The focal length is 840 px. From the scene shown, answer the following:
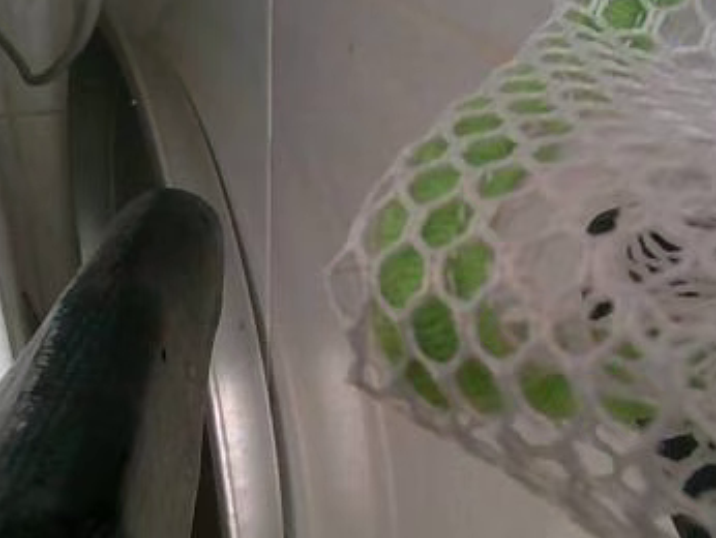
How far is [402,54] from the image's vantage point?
0.871 feet

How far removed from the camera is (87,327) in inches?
2.77

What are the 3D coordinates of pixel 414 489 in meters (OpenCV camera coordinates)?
(0.021, 0.085, 0.329)

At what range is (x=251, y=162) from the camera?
38.1 cm

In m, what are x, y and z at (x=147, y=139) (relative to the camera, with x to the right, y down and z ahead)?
(-0.102, -0.062, 0.393)

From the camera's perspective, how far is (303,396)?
0.408 meters

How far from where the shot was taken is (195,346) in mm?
85

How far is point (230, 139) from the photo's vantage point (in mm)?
391

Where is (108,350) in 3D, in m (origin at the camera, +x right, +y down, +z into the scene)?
(-0.021, 0.007, 0.068)

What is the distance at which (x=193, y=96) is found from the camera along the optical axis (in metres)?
0.419

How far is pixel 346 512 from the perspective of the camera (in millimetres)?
391

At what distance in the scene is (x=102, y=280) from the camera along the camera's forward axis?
7.8 centimetres
